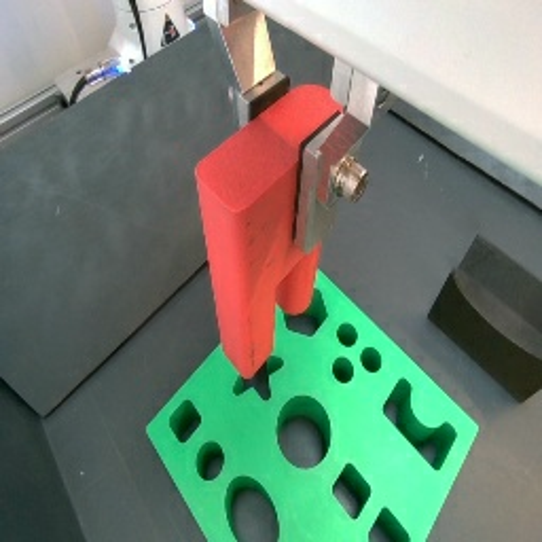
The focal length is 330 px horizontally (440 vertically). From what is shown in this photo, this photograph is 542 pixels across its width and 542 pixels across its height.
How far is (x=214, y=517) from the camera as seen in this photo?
0.951 feet

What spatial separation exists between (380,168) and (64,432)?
0.53m

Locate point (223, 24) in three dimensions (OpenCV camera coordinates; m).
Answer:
(-0.015, -0.067, 0.119)

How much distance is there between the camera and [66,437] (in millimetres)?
376

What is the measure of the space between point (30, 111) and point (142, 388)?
18.92 inches

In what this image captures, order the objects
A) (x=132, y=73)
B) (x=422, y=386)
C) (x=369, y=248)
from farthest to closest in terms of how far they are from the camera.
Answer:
1. (x=369, y=248)
2. (x=132, y=73)
3. (x=422, y=386)

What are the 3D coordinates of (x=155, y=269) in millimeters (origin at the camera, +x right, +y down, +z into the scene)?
(-142, -3, 433)

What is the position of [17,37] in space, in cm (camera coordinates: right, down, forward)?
(-43.2, -31.1, 57.7)

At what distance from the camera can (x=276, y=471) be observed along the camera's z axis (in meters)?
0.30

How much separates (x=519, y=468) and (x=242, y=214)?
39.1 centimetres

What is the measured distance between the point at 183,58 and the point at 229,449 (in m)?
0.37

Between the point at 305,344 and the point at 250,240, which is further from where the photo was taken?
the point at 305,344

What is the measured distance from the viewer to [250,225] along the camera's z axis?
12.0cm

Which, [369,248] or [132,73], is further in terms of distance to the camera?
[369,248]

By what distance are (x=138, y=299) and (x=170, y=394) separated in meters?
0.10

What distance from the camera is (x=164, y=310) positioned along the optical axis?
444 mm

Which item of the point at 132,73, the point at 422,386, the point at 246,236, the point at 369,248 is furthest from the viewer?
the point at 369,248

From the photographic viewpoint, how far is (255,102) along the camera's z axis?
0.436 ft

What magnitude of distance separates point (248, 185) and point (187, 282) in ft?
1.18

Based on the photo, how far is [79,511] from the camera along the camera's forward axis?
34.2cm

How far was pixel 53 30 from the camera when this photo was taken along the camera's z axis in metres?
0.60

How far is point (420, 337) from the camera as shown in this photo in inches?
16.17
